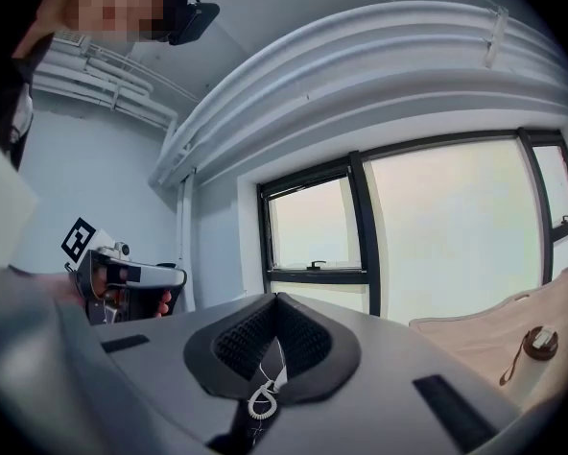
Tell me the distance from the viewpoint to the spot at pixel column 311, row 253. ~120.0 cm
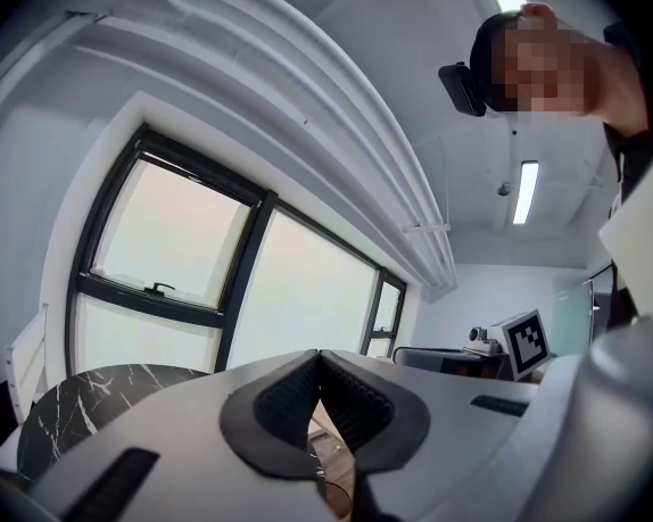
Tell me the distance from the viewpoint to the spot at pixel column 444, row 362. ~16.0 cm
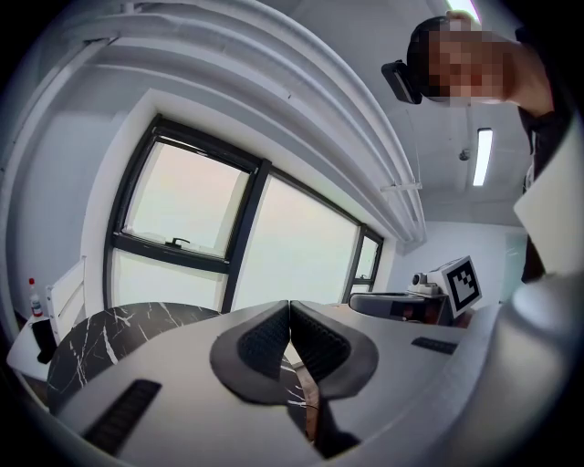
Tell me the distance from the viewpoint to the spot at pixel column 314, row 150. ~96.6 cm
